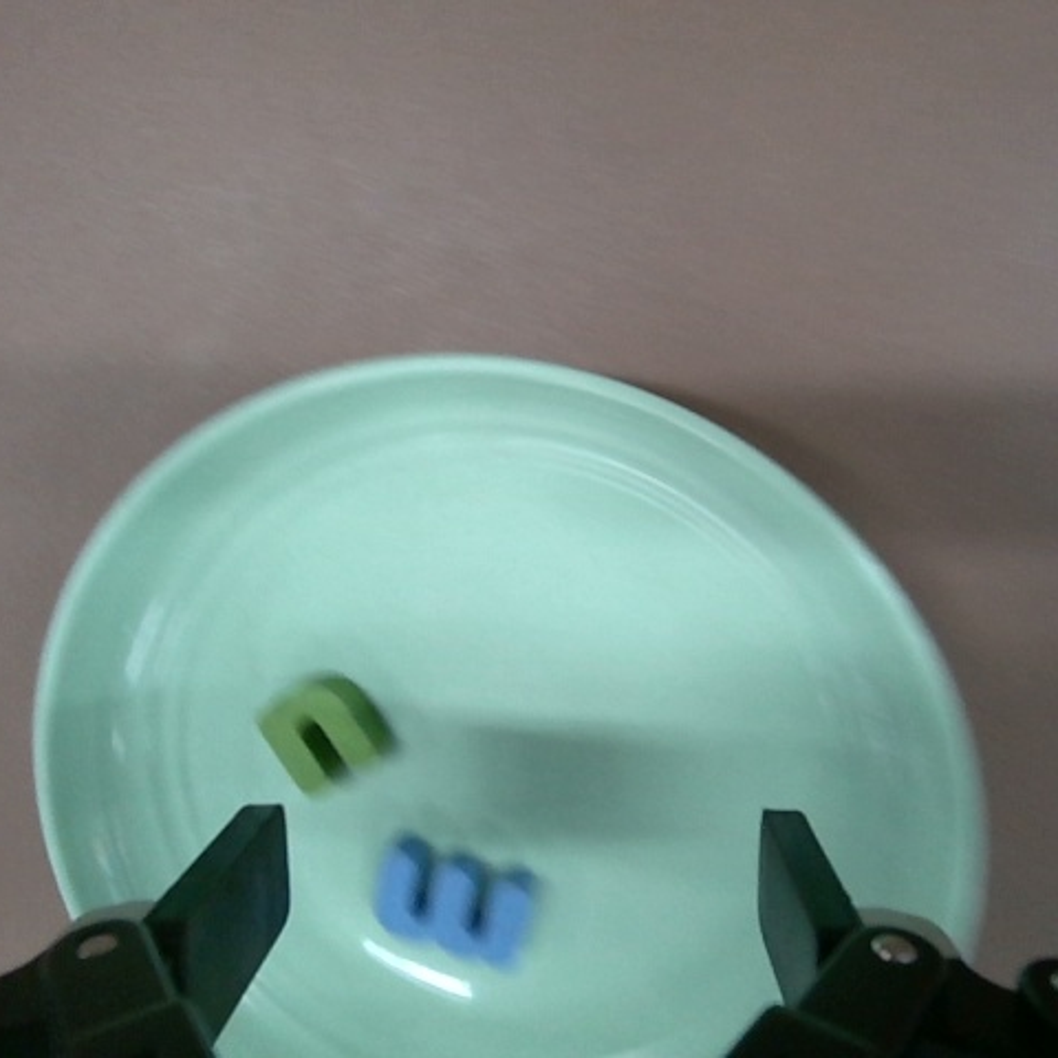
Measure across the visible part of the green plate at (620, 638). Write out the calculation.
Physical size ≈ 18.9 cm
Edges: (38, 706), (959, 706)
Size in pixels = 959 - 38 = 921 px
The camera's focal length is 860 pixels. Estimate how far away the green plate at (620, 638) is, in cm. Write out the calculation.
Distance = focal length × physical size / size in pixels = 860 × 18.9 / 921 = 17.6 cm
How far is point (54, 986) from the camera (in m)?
0.098
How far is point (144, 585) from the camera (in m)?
0.186
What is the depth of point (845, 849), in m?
0.184
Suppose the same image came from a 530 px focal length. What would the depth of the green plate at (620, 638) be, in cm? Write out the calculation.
Distance = focal length × physical size / size in pixels = 530 × 18.9 / 921 = 10.9 cm
